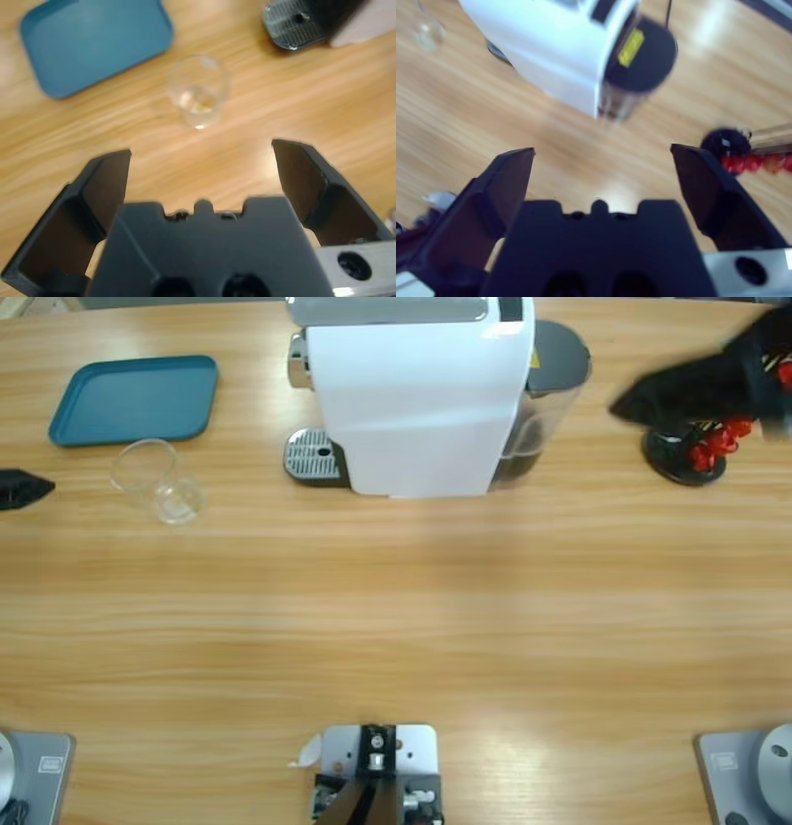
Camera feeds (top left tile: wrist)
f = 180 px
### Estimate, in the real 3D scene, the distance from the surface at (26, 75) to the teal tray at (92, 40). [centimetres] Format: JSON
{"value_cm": 12.8}

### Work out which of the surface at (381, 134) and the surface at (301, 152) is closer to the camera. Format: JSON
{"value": "surface at (301, 152)"}

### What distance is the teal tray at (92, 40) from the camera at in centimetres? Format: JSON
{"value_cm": 29.6}

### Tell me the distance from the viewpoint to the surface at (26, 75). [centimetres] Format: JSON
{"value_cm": 30.1}

